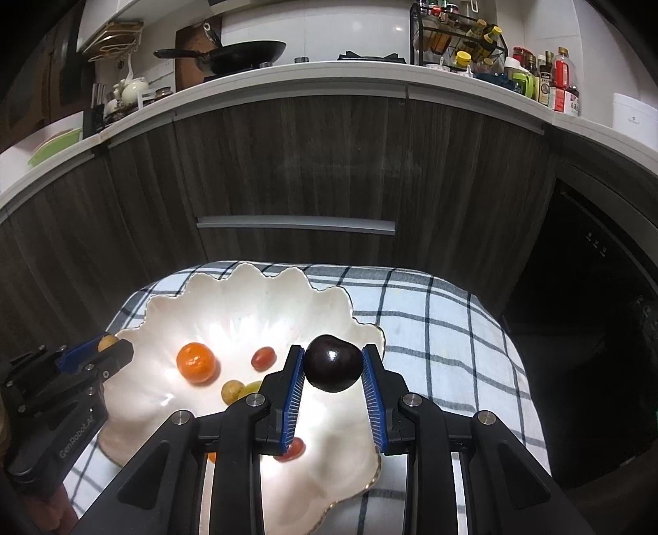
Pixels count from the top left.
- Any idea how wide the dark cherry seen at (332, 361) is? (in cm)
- ~2.7 cm.
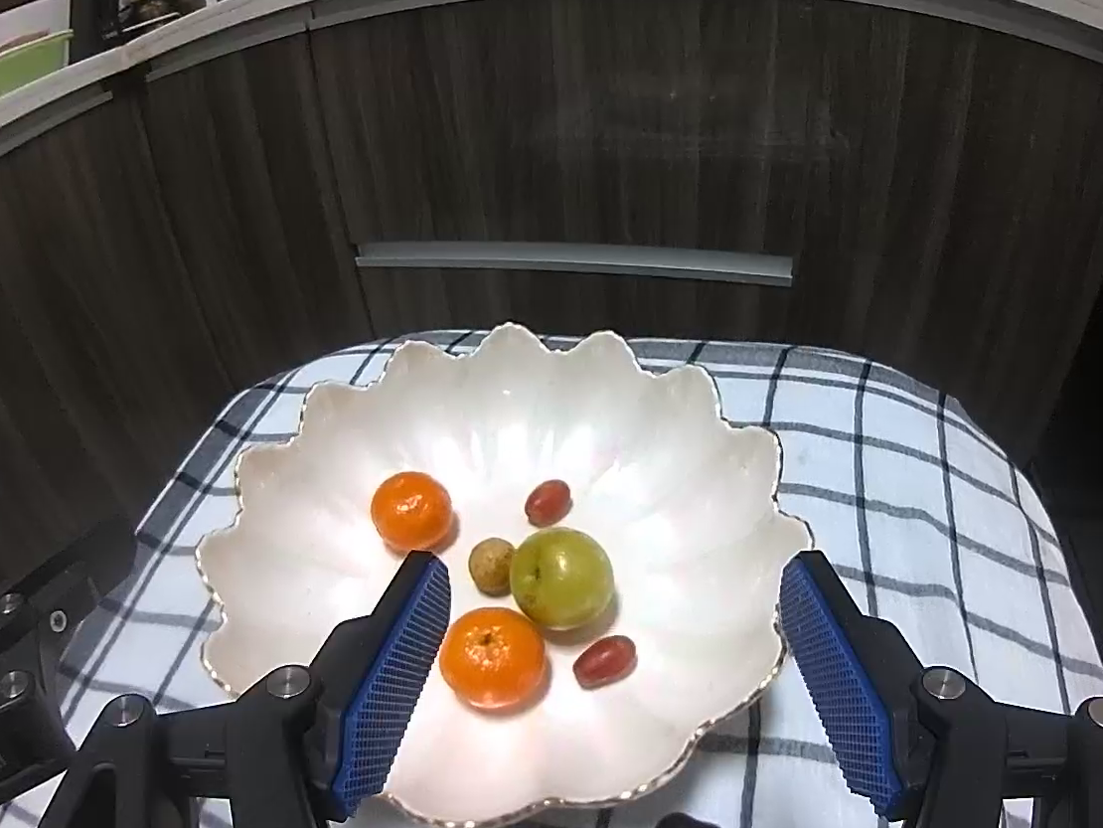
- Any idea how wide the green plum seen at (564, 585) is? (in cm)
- ~4.6 cm.
